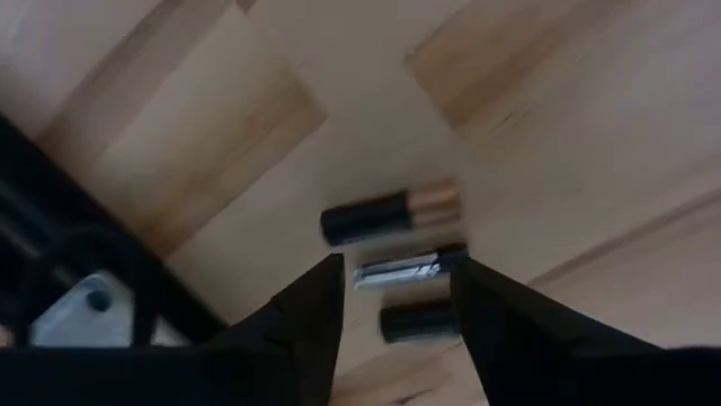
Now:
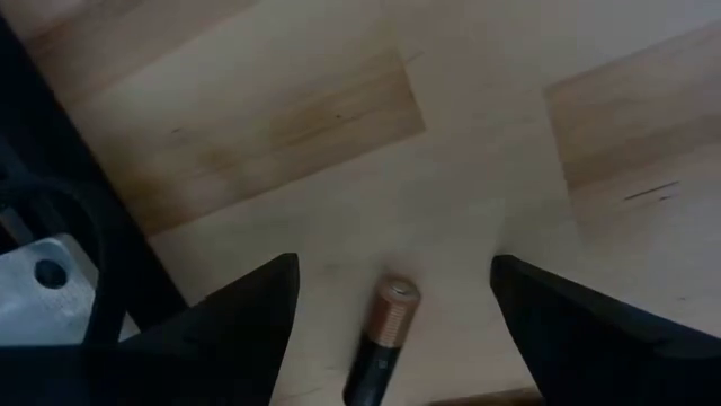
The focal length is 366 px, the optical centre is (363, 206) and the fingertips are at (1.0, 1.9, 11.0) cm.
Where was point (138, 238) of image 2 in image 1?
[155, 264]
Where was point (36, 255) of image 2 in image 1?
[86, 289]
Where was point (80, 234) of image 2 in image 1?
[113, 266]
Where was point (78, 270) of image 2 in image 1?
[118, 293]
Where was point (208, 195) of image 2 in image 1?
[198, 212]
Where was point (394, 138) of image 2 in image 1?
[311, 129]
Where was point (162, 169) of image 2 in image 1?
[160, 203]
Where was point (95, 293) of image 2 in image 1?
[132, 307]
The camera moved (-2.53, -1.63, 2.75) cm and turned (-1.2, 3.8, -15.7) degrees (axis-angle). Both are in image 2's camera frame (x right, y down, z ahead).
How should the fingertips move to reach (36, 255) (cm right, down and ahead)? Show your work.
Same point in image 1: (86, 289)
Lens distortion: small
With the camera's turn undone = (86, 289) rotated by (1.2, -3.8, 15.7) degrees = (35, 200)
Parallax in y = 200 − 255 = -55 px
Pixels from centre = 200 − 206 = -6 px
Depth = (focal length × move down − pixels from centre × move ahead) / parallax = (366 × (-1.63) − (-6) × 2.75) / (-55) = (-596.58 − (-16.5)) / (-55) = -580.08 / (-55) = 10.5 cm
Right of the camera = (x − centre x) × depth / focal length = (36 − 363) × 10.5 / 366 = -9.4 cm
Down from the camera = (y − centre y) × depth / focal length = (255 − 206) × 10.5 / 366 = 1.4 cm
From the fingertips = (right, down, depth) − fingertips = (-9.4, 1.4, 10.5) − (1.0, 1.9, 11.0) = (-10.4, -0.5, -0.5) cm
Would closing now pinch that exact spot? no
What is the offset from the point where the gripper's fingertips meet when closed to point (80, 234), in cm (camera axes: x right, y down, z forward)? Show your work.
Same point in image 1: (113, 266)
Lens distortion: small
With the camera's turn undone = (113, 266) rotated by (1.2, -3.8, 15.7) degrees = (70, 184)
Parallax in y = 184 − 234 = -50 px
Pixels from centre = 184 − 206 = -22 px
Depth = (focal length × move down − pixels from centre × move ahead) / parallax = (366 × (-1.63) − (-22) × 2.75) / (-50) = (-596.58 − (-60.5)) / (-50) = -536.08 / (-50) = 10.7 cm
Right of the camera = (x − centre x) × depth / focal length = (80 − 363) × 10.7 / 366 = -8.3 cm
Down from the camera = (y − centre y) × depth / focal length = (234 − 206) × 10.7 / 366 = 0.8 cm
From the fingertips = (right, down, depth) − fingertips = (-8.3, 0.8, 10.7) − (1.0, 1.9, 11.0) = (-9.3, -1.1, -0.3) cm
Would closing now pinch that exact spot? no
